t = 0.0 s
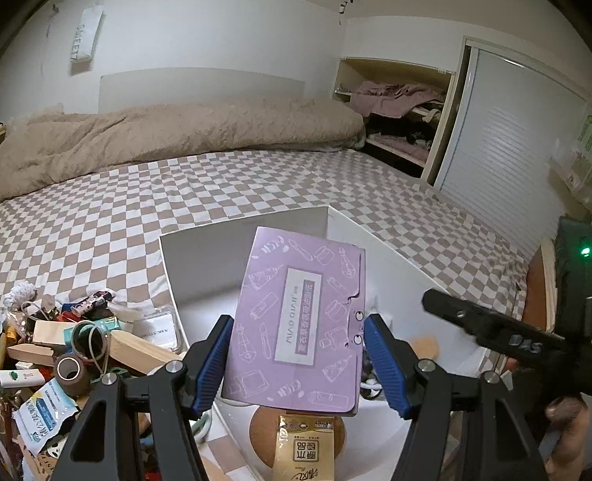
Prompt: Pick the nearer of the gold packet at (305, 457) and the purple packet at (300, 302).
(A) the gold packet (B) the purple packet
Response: B

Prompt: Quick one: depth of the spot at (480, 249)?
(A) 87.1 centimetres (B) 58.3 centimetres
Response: B

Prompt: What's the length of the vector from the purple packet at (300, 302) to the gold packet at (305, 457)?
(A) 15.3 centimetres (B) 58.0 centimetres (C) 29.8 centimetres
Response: A

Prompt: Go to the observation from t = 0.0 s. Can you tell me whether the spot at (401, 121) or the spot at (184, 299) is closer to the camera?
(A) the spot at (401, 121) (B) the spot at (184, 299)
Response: B

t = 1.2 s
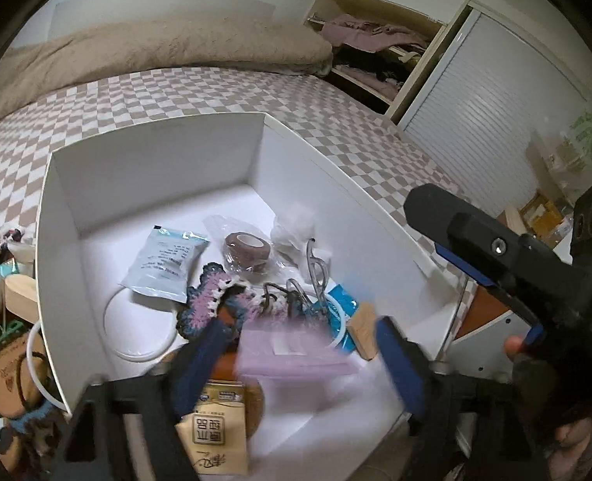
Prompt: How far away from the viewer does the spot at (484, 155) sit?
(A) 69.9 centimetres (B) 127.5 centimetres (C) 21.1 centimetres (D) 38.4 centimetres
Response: A

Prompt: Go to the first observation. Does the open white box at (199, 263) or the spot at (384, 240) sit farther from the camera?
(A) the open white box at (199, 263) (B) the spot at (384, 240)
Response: B

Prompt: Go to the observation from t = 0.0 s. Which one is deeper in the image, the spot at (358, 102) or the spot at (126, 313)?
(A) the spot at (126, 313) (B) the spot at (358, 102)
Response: B

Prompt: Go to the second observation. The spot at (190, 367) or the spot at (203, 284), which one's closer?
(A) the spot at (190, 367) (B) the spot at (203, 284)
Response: A

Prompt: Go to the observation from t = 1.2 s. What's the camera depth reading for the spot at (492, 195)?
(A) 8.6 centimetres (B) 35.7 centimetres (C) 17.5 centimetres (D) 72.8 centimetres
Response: D

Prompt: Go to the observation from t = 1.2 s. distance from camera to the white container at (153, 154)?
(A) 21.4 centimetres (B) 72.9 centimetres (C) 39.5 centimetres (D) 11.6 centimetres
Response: A

